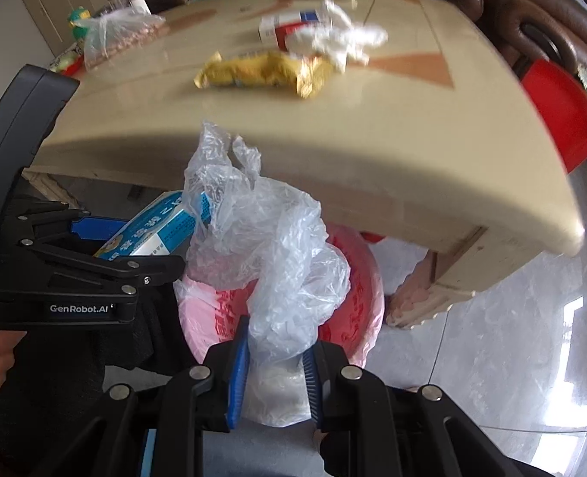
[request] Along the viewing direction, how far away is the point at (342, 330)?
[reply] 39 cm.
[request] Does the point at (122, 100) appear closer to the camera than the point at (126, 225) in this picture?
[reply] No.
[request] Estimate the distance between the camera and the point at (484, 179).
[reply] 13 cm.
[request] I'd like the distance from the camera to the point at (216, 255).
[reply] 12 cm.
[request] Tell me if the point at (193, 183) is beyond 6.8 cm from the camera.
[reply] Yes.
